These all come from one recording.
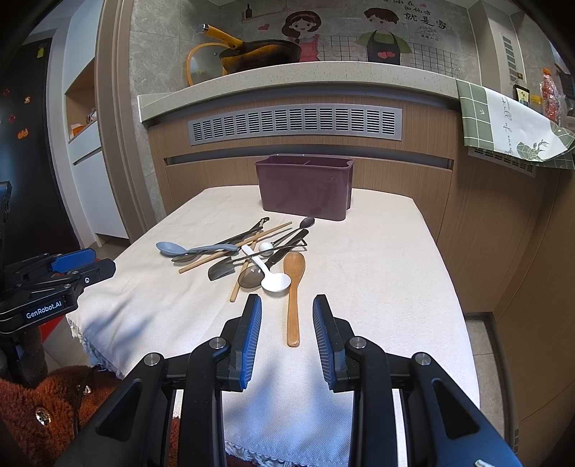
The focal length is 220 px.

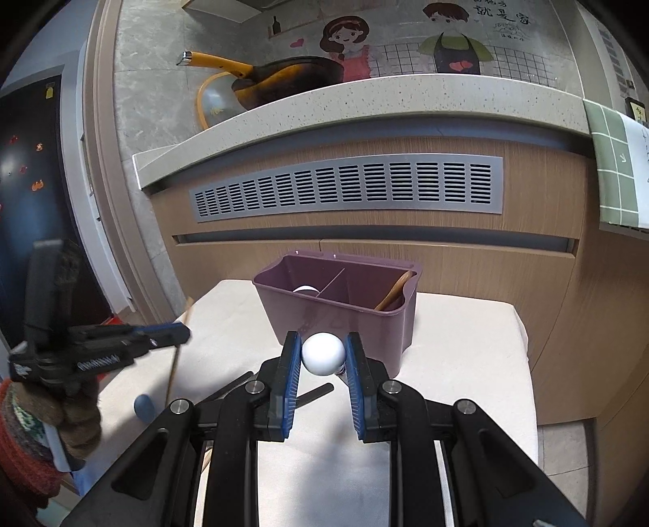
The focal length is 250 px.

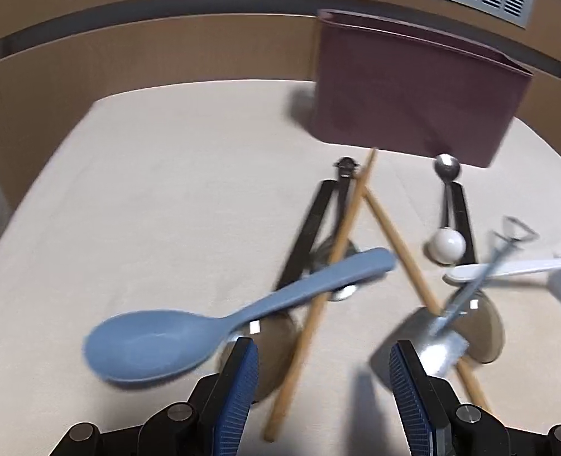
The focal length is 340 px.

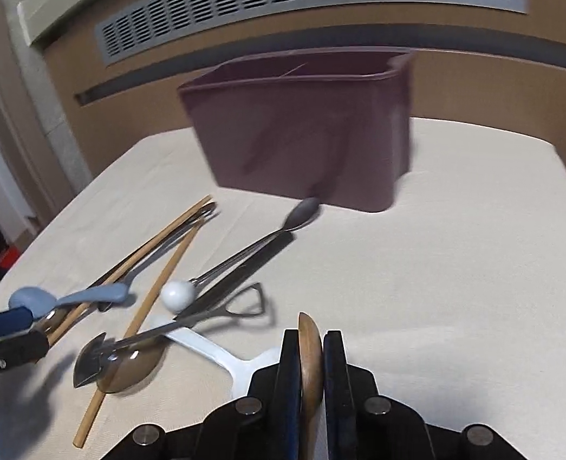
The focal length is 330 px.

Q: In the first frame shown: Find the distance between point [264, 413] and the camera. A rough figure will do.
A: 0.14m
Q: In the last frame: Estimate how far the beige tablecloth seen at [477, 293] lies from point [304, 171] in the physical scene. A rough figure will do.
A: 0.15m
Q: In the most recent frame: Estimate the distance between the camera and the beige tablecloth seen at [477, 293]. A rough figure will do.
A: 0.17m
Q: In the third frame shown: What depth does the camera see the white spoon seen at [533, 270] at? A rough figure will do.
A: 0.16m
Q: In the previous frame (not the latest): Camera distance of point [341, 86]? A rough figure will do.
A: 0.25m
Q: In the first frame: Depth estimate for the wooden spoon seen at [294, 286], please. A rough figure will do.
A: 0.27m
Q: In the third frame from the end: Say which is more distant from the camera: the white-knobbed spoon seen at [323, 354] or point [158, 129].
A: point [158, 129]
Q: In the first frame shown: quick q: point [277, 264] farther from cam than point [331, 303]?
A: yes
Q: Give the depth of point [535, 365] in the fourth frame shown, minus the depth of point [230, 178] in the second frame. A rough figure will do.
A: -0.30m
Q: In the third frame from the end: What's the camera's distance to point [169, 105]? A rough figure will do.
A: 0.53m
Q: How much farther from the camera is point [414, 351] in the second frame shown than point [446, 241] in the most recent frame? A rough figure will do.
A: 0.08m
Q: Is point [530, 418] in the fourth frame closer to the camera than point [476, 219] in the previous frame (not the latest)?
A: yes
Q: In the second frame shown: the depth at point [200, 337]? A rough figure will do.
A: 0.38m
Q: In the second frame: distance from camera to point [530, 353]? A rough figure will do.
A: 0.34m
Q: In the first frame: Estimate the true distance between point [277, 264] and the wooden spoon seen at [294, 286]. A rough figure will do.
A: 0.06m
